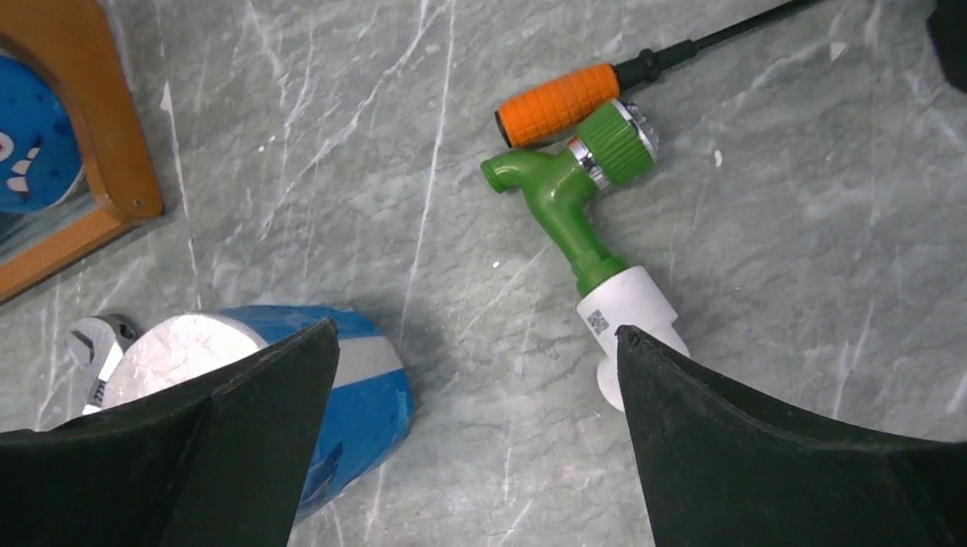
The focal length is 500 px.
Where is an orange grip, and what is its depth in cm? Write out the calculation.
Location: (549, 108)
Edges: (501, 130), (616, 79)
Apparent span = √((616 − 501)² + (130 − 79)²) = 126 px
True span ≈ 6.3 cm
Distance from the camera = focal length × true span ÷ apparent span = 500 × 6.3 ÷ 126 = 25.0 cm
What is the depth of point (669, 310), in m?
0.223
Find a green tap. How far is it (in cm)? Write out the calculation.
Location: (609, 154)
Edges: (541, 224), (655, 149)
Apparent span = √((655 − 541)² + (224 − 149)²) = 136 px
True span ≈ 6.5 cm
Distance from the camera = focal length × true span ÷ apparent span = 500 × 6.5 ÷ 136 = 23.9 cm
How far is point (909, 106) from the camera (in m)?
0.233
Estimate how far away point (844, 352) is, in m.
0.236
